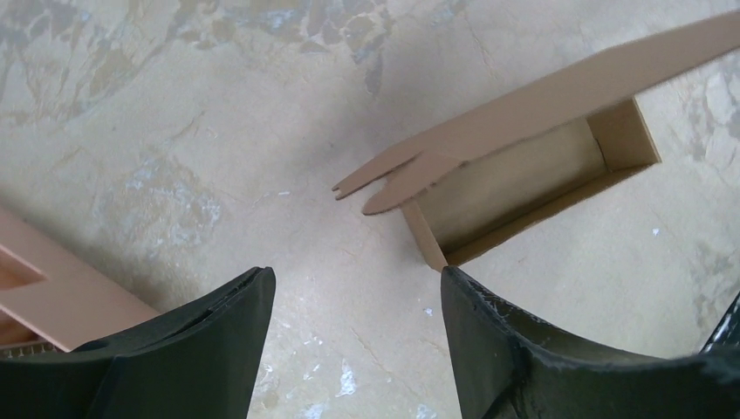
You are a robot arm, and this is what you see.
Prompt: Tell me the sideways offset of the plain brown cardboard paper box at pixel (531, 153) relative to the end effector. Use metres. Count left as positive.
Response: -0.138

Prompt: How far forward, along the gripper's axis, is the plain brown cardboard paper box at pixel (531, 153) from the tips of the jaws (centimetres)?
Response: 16.7

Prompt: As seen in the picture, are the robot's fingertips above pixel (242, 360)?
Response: yes

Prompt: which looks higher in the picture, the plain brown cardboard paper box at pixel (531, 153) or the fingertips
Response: the plain brown cardboard paper box at pixel (531, 153)

